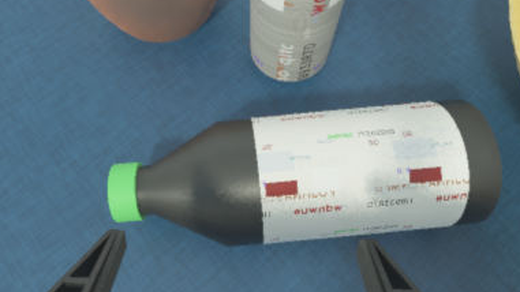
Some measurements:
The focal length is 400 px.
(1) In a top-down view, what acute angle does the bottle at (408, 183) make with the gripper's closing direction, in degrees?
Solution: 7°.
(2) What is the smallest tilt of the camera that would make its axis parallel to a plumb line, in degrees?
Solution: 22°.
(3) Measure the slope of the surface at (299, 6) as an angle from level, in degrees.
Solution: 90°.
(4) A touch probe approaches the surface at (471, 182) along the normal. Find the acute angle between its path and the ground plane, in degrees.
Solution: 55°.
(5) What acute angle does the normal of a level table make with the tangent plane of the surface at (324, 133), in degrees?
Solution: 71°.
